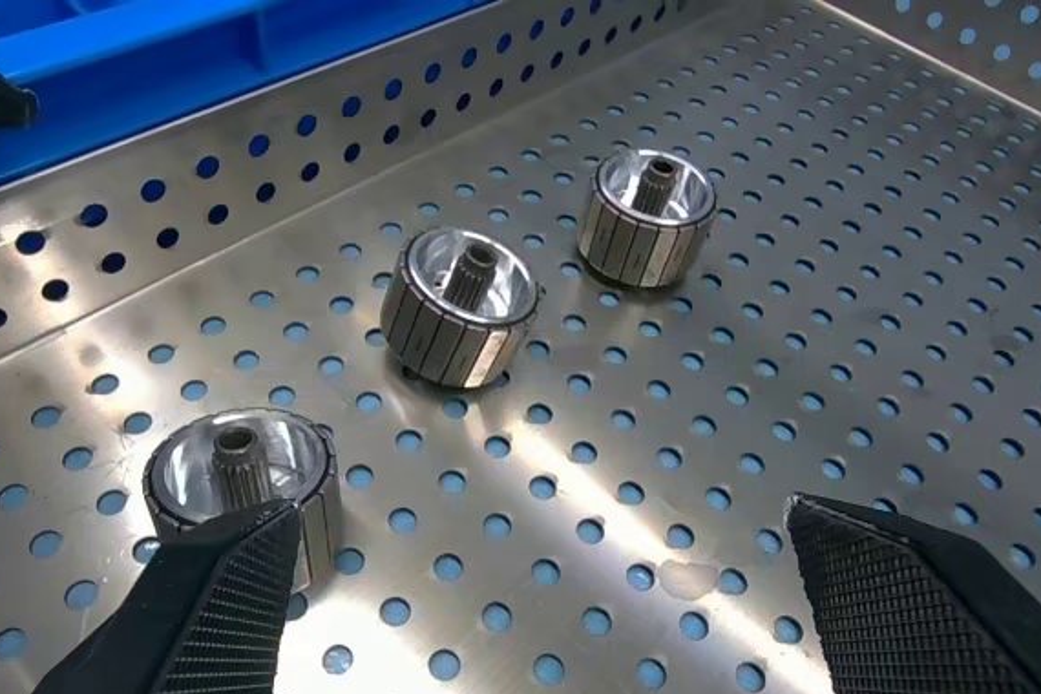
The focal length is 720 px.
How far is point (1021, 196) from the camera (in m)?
0.290
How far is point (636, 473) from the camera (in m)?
0.194
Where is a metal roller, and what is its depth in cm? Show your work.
Position in the image: (645, 223)
Edges: (632, 286), (663, 154)
Size in the image = √((663 − 632)² + (286 − 154)²) = 136 px
Actual size ≈ 4.1 cm
Depth = focal length × actual size ÷ size in the image = 720 × 4.1 ÷ 136 = 21.7 cm
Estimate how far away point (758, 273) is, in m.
0.245
